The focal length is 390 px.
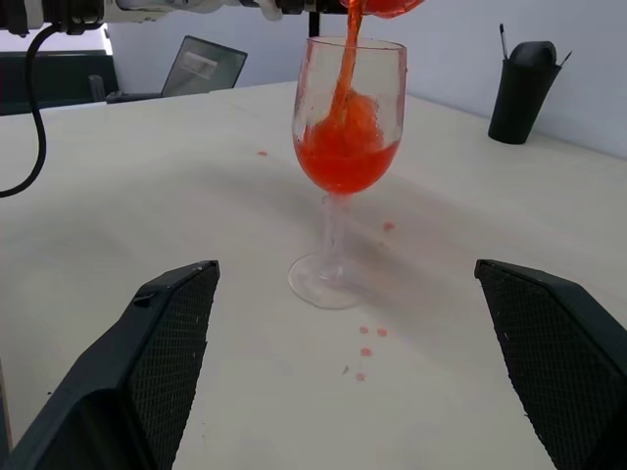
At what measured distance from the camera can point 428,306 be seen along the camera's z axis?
0.975 feet

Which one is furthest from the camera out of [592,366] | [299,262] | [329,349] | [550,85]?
[550,85]

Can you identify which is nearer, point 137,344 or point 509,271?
point 137,344

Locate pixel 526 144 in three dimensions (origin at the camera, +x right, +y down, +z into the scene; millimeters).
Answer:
(358, -148, 627)

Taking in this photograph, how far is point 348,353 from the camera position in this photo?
25.6cm

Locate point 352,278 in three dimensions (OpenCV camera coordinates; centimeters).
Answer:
(3.7, 3.6, 31.8)

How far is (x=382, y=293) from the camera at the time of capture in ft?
1.007

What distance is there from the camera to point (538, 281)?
3.11 inches

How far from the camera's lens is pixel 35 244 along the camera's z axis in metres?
0.330

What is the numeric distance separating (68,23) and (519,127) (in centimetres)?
60.4

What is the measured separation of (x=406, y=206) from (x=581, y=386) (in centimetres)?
36.9

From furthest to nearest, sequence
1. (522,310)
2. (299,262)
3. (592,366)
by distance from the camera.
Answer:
(299,262), (522,310), (592,366)

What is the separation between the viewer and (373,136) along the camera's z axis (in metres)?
0.225

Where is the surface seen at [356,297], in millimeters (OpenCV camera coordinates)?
(38, 48, 301)

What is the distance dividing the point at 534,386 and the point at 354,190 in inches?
6.98

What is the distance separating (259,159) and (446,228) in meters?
0.250

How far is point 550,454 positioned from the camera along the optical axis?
74 mm

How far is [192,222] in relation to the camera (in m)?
0.372

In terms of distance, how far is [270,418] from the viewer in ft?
0.705

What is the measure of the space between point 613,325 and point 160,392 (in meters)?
0.080

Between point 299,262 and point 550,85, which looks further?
point 550,85

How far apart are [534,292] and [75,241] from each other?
0.359 metres

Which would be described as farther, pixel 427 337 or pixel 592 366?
pixel 427 337
